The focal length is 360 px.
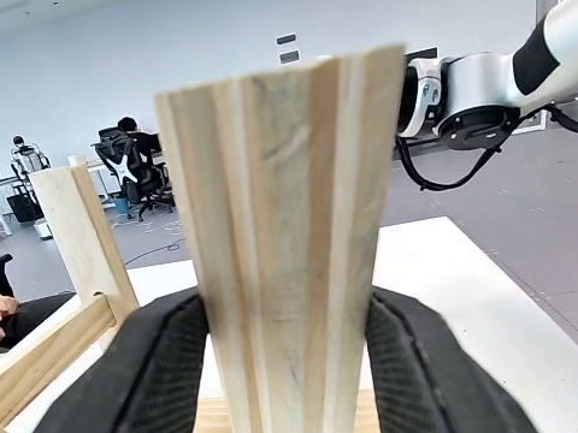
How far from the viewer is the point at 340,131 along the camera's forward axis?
2.74 inches

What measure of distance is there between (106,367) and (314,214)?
47mm

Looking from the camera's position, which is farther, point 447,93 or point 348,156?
point 447,93

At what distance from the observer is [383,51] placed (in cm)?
6.8

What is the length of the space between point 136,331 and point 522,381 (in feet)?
1.109

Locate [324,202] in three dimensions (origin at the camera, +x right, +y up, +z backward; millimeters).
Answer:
(7, 3, -73)

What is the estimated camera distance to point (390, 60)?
6.9cm

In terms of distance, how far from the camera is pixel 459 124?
0.354 meters

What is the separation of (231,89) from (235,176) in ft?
0.050

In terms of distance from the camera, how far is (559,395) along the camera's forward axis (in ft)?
0.905

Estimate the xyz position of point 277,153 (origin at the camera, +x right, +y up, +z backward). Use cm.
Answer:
(-0.2, 1.2, -7.0)

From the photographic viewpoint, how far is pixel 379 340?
0.081 m

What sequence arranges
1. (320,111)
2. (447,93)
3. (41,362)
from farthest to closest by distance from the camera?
1. (447,93)
2. (41,362)
3. (320,111)

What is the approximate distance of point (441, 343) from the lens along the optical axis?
6.6 cm

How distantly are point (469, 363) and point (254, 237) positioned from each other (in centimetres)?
4.6

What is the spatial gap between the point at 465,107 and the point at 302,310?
13.01 inches

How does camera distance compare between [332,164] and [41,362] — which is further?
[41,362]

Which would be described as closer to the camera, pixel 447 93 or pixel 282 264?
pixel 282 264

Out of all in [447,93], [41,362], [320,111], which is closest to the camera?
[320,111]

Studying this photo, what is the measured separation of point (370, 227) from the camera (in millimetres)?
79

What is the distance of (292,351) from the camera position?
0.284 feet

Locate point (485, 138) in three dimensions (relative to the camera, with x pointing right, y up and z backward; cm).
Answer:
(18.7, 7.2, -36.7)
